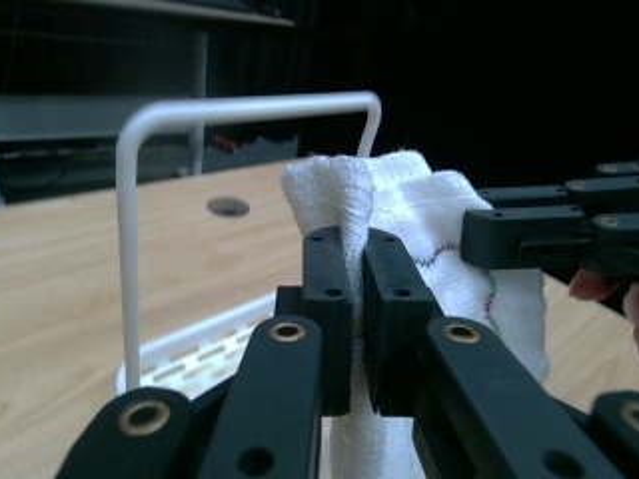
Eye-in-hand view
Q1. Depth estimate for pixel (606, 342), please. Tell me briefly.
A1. Maybe 42.2 centimeters.

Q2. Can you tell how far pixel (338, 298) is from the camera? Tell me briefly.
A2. I'd estimate 7.7 centimeters.

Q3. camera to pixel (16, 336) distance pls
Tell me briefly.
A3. 29.1 centimeters.

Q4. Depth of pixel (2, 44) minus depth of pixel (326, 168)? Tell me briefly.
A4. It's 134.0 centimeters farther away.

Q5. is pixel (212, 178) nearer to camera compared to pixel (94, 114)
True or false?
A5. True

